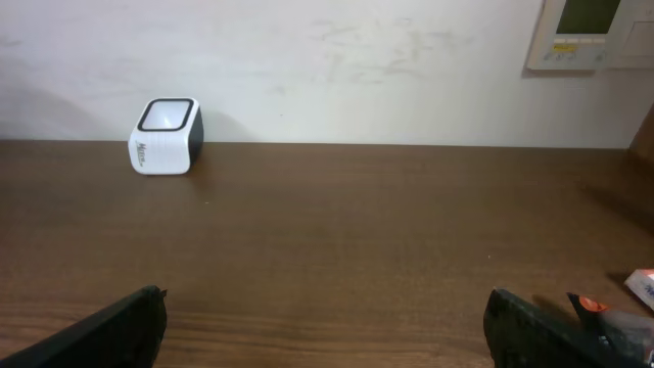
- What is the depth value of pixel x=352, y=258? Tell me briefly.
- Its depth is about 35.6 cm.
- Depth of pixel x=160, y=175 from the viewer? Tell me briefly.
- Pixel x=160, y=175 sits about 51.7 cm away.
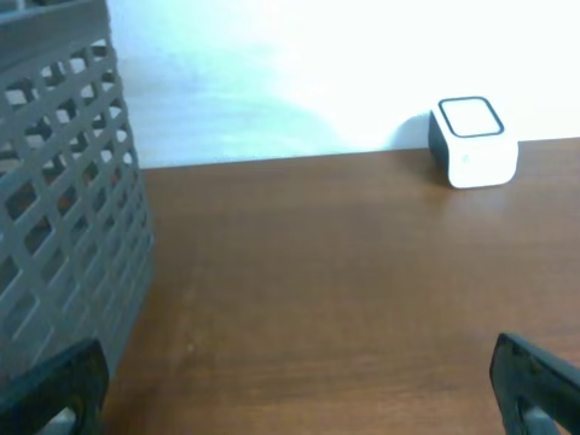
- What is the depth value of pixel x=276, y=261? Tell me briefly.
- Its depth is about 43.7 cm.
- Depth of pixel x=178, y=294 from the viewer? Tell me briefly.
- Pixel x=178, y=294 sits about 40.9 cm away.
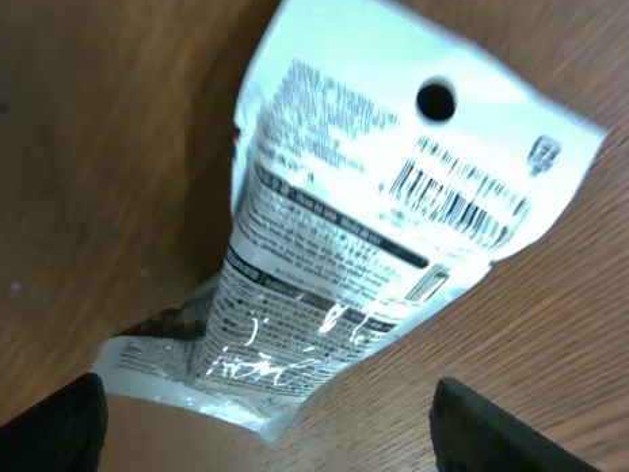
- What is the depth value of pixel x=461, y=452? Tell me briefly.
- Its depth is about 8.4 cm.
- Depth of pixel x=404, y=251 from the viewer? Tell me briefly.
- Pixel x=404, y=251 sits about 8.3 cm away.
